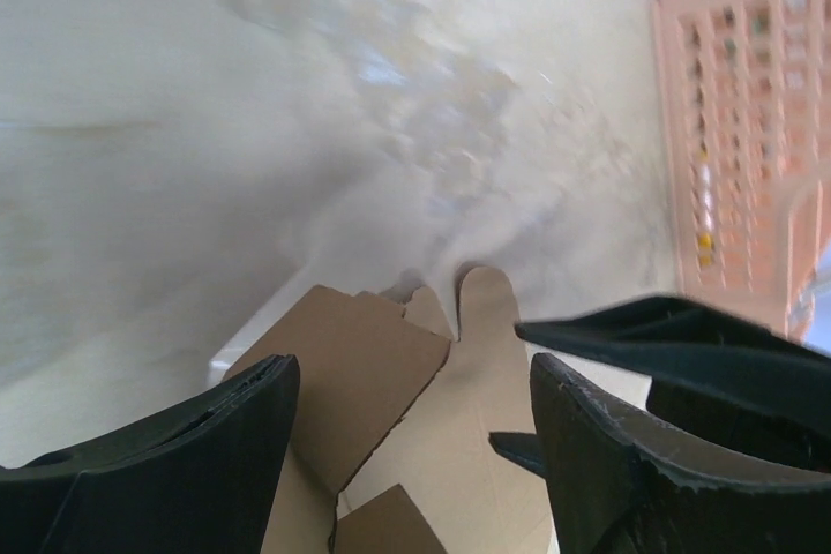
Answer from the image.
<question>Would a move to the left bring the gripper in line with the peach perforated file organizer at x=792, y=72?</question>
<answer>no</answer>
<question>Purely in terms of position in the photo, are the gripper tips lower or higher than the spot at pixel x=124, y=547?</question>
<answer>higher</answer>
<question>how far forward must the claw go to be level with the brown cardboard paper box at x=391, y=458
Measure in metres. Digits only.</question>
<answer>0.024</answer>
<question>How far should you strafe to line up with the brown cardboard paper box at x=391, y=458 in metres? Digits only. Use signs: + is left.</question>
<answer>0.016</answer>
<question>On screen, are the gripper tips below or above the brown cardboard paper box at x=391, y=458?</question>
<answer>above</answer>
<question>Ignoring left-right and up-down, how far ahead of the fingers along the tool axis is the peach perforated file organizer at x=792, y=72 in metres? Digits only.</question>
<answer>0.236</answer>
